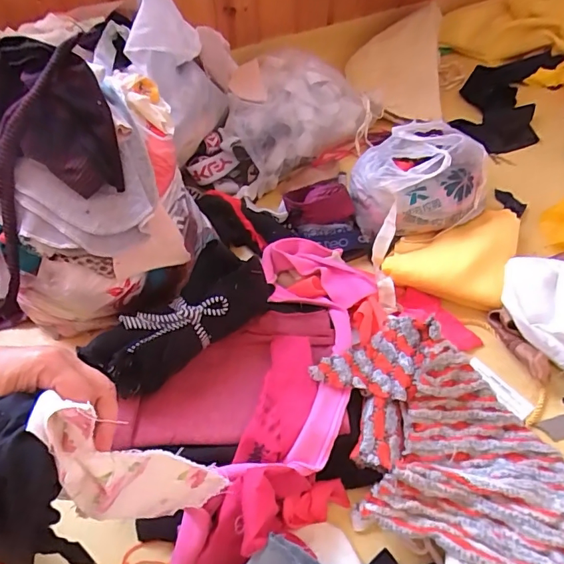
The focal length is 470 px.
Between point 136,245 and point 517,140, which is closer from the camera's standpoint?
point 136,245

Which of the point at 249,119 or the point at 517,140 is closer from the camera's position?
the point at 249,119

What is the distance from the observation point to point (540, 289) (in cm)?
64.4

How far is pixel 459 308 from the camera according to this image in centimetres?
66.2

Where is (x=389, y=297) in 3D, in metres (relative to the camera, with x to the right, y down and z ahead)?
(0.144, 0.021, 0.625)

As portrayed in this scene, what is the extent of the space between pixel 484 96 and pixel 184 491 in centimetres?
102.8

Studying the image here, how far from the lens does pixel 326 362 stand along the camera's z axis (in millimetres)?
532

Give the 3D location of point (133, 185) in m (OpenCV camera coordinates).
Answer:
(-0.152, -0.098, 0.477)

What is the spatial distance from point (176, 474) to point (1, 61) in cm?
43.6

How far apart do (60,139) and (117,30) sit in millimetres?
444

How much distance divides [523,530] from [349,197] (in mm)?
497

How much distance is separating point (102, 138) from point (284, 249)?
1.015ft

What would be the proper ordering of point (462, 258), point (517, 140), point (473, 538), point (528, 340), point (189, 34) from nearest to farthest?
point (473, 538) → point (528, 340) → point (462, 258) → point (189, 34) → point (517, 140)

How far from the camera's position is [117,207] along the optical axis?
0.466 m

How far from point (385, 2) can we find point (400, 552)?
152.6cm

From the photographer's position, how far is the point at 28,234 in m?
0.466

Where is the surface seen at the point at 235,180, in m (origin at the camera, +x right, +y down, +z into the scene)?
(-0.089, -0.195, 0.894)

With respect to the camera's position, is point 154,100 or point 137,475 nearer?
point 137,475

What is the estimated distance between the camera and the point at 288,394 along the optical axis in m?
0.514

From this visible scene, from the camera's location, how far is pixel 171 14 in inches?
29.86

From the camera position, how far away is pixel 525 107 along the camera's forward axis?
3.233 ft

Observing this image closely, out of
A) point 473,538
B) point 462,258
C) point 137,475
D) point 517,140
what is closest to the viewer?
point 137,475

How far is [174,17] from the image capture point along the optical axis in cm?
76.4
